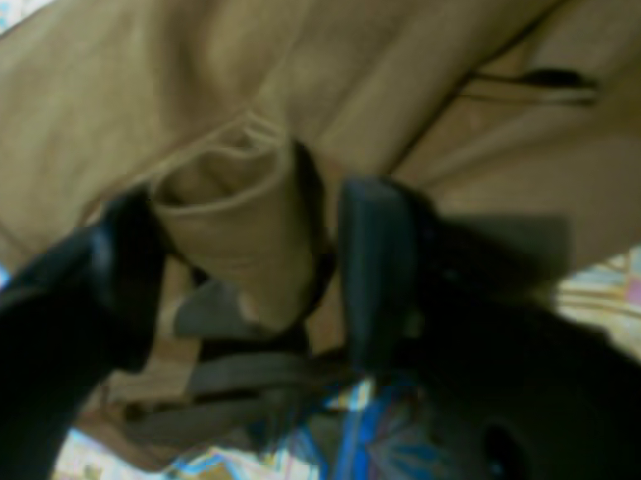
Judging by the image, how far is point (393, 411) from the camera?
0.146 m

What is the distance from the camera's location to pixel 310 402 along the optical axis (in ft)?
0.494

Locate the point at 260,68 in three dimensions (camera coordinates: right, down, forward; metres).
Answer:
(-0.017, -0.048, 0.124)

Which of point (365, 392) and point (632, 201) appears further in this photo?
point (365, 392)

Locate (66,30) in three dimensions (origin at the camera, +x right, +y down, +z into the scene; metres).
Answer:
(-0.079, -0.066, 0.131)

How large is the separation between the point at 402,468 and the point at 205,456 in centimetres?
7.0

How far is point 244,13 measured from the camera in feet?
0.401

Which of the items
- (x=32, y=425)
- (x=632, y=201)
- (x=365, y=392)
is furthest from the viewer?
(x=365, y=392)

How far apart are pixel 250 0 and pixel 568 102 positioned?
3.35 inches

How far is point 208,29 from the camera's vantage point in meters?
0.124

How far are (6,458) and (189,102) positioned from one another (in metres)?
0.099

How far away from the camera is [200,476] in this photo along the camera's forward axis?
16.4 cm

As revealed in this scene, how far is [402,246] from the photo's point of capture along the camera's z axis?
0.082 m

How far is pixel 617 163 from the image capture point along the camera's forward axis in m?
0.112

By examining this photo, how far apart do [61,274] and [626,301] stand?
139 mm

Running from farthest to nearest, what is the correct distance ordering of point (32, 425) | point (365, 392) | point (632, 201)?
point (365, 392), point (632, 201), point (32, 425)

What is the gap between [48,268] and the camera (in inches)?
2.88

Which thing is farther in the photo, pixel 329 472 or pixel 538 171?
pixel 329 472

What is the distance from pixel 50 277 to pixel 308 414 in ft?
0.344

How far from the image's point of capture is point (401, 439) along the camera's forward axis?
0.147m

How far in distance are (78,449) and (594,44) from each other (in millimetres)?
217

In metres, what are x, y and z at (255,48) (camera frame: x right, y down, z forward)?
(-0.019, -0.054, 0.123)
